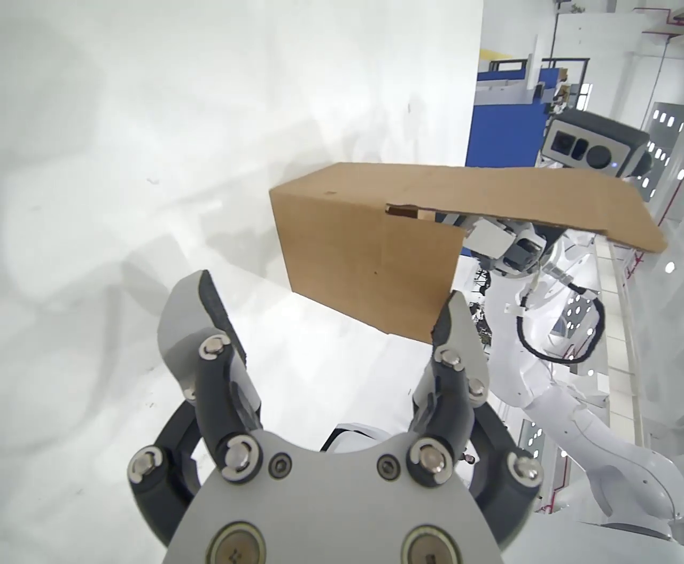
### what's the real distance pixel <223, 521> to pixel <115, 333>
10.4 cm.

### distance from camera to pixel <148, 488>?
6.3 cm.

### Am I right that pixel <294, 52> is closer to the camera than pixel <115, 333>, or not? True or false?
False.

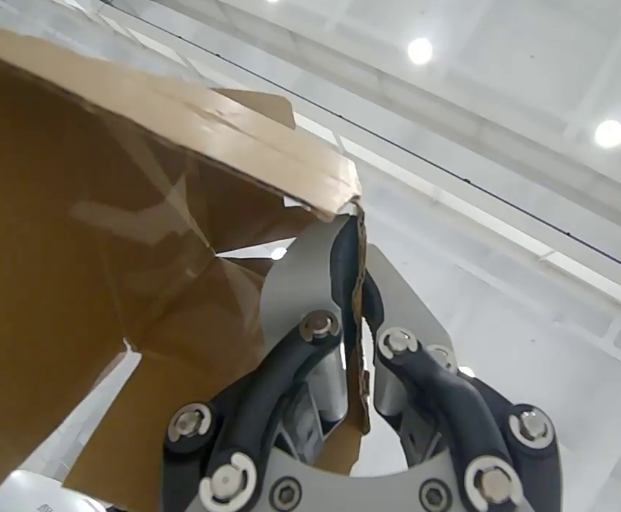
### what's the real distance pixel <506, 98> to pixel <110, 42>
916.7 cm.

### distance from camera to pixel <73, 30>?
900.4 cm.

### Am I right that pixel <483, 139> is closer to the camera than pixel <101, 28>, or not? True or false?
True.

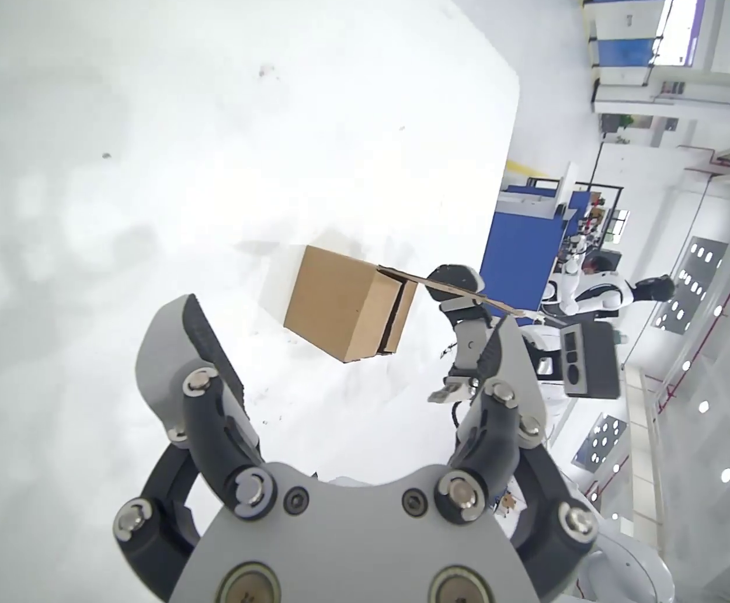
### what's the real distance pixel <314, 484> to pixel <351, 321>
16.4 cm.

### distance from camera to pixel <314, 484>?
5.9 cm.

### Am I right that pixel <94, 440> is closer to the camera than pixel <607, 43>, or not? True or false?
True.

